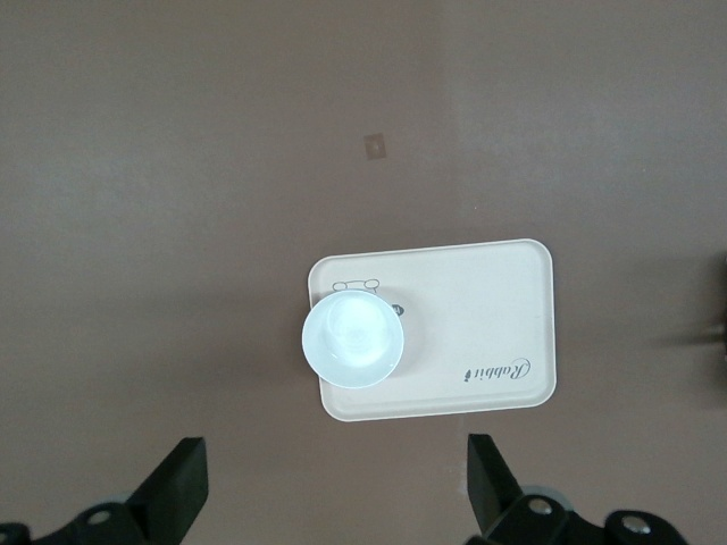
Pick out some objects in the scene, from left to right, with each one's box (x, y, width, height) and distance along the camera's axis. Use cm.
1. white bowl: [302, 290, 101, 98]; 55.4 cm
2. white rectangular tray: [309, 240, 248, 181]; 56.1 cm

